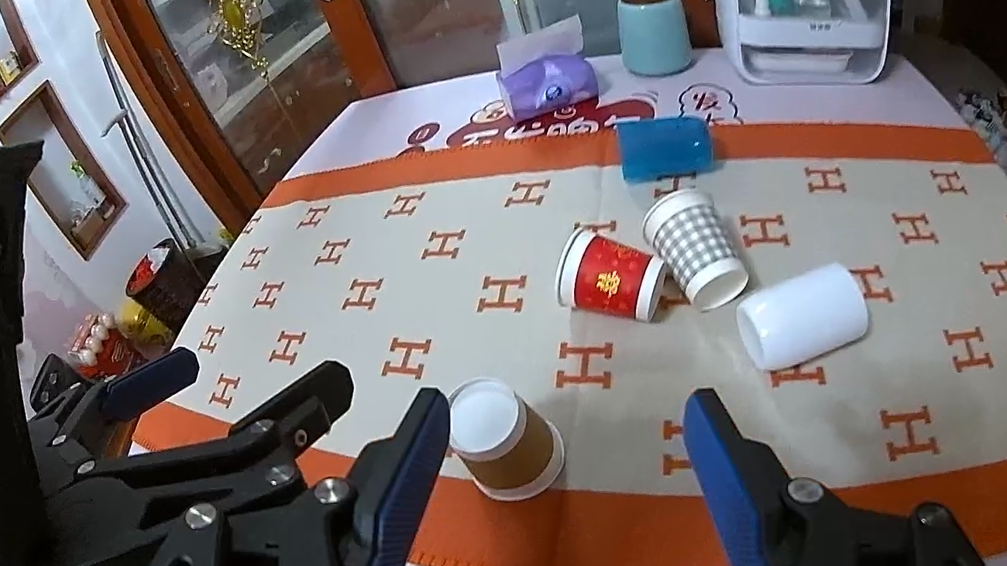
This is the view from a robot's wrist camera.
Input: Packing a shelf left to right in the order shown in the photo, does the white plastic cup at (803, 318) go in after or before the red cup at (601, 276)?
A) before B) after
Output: B
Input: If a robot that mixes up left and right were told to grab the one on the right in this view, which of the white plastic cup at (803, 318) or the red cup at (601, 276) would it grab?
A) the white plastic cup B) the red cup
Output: B
